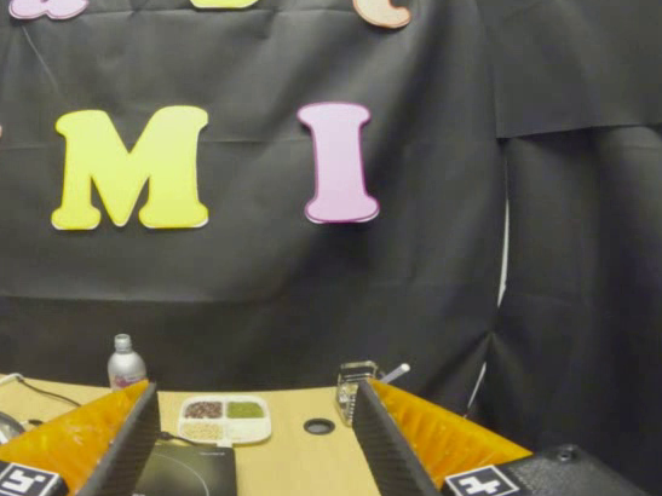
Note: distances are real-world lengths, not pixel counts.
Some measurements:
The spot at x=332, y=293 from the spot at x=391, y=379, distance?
0.319 meters

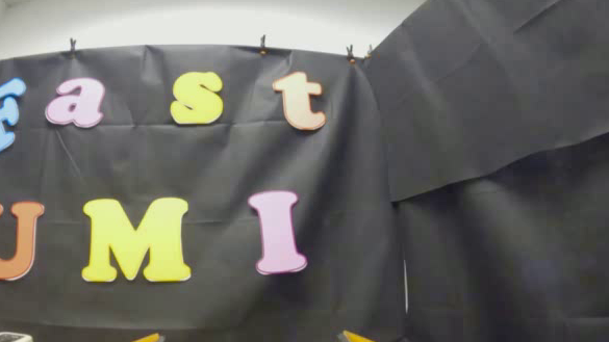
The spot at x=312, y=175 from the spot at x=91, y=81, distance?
0.985 meters

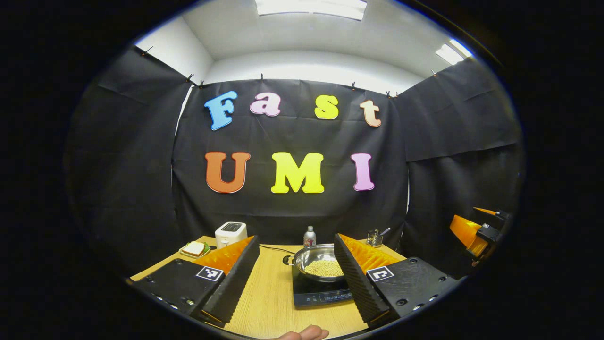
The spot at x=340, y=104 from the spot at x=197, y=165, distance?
1.128 meters

